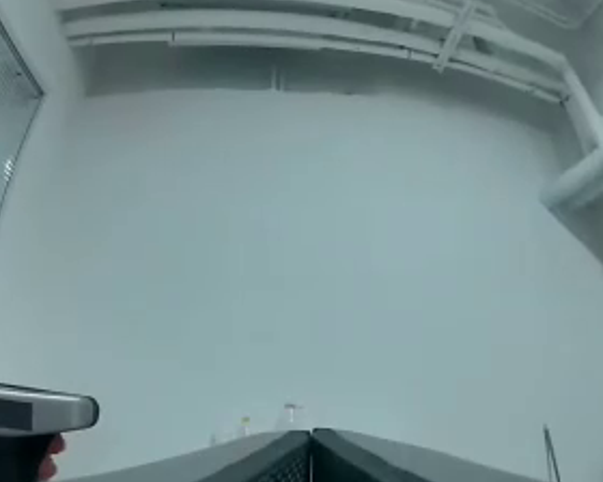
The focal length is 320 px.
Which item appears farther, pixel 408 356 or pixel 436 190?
pixel 436 190

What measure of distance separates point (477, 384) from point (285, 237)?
1.14m

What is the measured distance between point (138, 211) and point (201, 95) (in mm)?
784

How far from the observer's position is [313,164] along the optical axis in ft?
5.45

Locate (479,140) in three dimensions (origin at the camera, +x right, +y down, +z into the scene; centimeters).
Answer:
(113.0, -66.1, 189.3)

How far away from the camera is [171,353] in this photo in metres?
1.23

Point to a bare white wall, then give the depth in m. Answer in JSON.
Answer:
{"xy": [321, 239], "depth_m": 1.502}

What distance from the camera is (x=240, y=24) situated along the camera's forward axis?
1.52 m

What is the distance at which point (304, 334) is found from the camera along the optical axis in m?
1.33

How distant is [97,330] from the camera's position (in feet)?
4.02

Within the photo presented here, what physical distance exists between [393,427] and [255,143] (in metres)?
1.52

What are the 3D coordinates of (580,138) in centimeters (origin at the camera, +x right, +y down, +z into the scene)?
(179.1, -70.4, 167.0)

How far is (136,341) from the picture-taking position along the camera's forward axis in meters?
1.23

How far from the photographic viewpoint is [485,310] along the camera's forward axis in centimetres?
145.4

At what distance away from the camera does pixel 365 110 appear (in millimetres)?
1856

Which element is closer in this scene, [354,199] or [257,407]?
[257,407]

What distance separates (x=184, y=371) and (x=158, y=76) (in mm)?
1683
